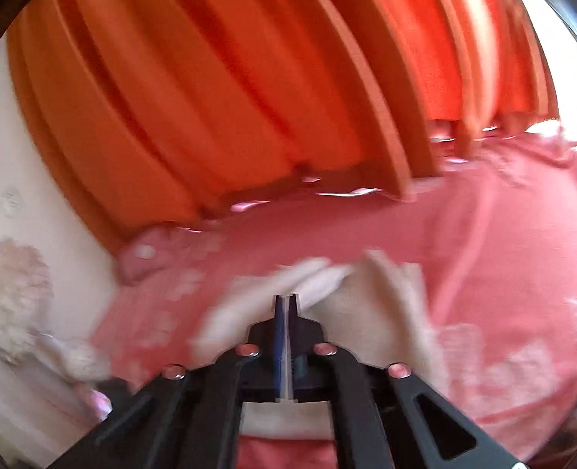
| distance from camera to the surface at (434,221) (centimeters) | 38.3 |
| distance from camera to the surface at (142,194) (centimeters) | 59.7 |
| distance from camera to the surface at (114,99) (centimeters) | 41.2 |
| distance from camera to the surface at (114,183) (centimeters) | 55.0 |
| distance from camera to the surface at (315,213) (centimeters) | 56.7 |
| distance from camera to the surface at (387,239) (centimeters) | 40.6 |
| the surface at (114,183) to the surface at (387,239) dist (centimeters) | 72.6 |
